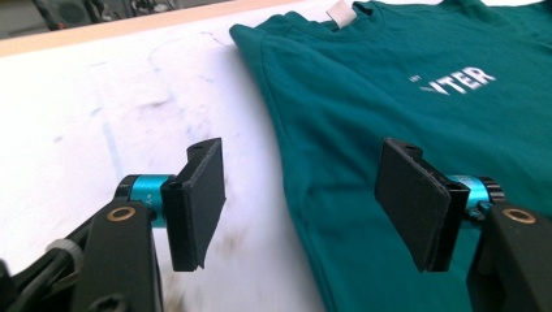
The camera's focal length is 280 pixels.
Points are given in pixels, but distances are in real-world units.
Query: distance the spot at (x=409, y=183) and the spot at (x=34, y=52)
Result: The distance is about 33.9 centimeters.
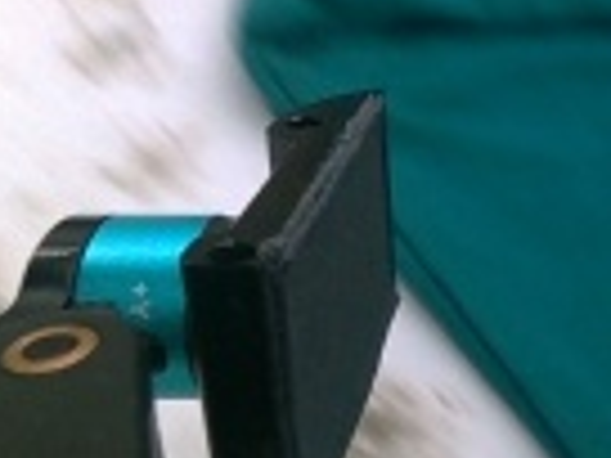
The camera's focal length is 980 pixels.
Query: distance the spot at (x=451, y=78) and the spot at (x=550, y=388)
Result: The distance is about 7.1 centimeters.
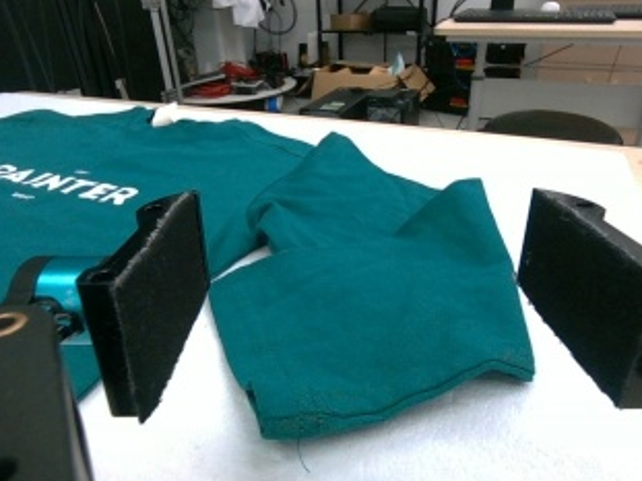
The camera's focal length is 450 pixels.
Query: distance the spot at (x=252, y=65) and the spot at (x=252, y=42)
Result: The distance is about 21.3 centimeters.
